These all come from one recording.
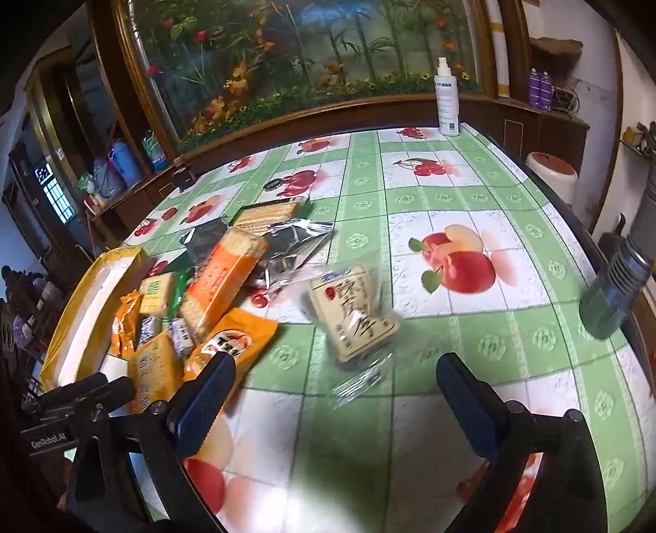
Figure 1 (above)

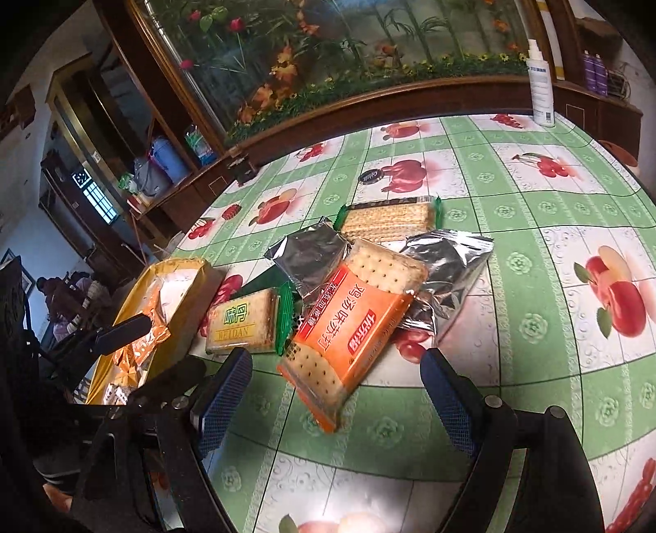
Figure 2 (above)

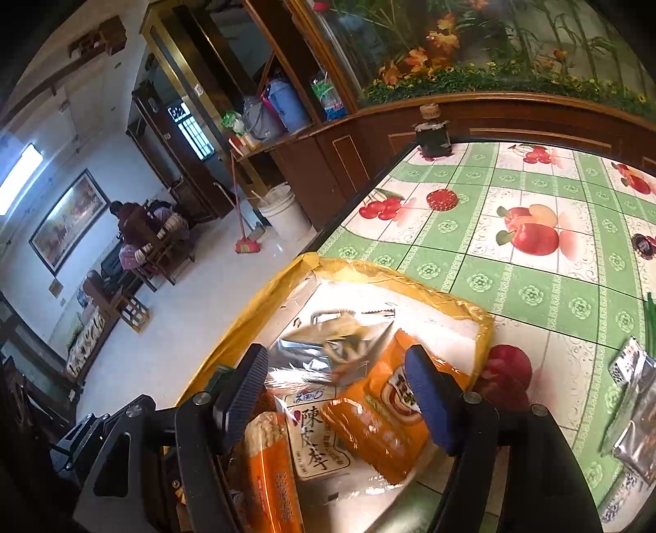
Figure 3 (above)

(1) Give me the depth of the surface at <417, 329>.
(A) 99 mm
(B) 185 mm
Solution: B
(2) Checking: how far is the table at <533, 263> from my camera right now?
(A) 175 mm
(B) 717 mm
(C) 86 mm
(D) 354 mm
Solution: A
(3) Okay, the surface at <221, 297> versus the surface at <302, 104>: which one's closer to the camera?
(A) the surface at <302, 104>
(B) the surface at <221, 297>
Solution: A
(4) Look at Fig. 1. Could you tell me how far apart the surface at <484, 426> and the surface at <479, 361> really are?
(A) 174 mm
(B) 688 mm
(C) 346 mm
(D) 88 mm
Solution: D
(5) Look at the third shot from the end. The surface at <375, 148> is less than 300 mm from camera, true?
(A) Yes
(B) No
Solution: B
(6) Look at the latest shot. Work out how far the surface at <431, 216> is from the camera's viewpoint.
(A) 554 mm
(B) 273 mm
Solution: B
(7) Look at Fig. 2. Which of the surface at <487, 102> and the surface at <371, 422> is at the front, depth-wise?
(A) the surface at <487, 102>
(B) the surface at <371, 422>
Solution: B
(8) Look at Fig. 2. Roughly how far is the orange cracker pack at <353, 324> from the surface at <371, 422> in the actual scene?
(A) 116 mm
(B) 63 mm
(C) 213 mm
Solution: B
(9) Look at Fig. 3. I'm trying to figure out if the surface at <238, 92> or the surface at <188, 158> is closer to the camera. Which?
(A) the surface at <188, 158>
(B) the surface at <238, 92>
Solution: B
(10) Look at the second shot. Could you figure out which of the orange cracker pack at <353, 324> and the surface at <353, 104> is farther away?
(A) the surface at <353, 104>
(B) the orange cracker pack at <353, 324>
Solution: A
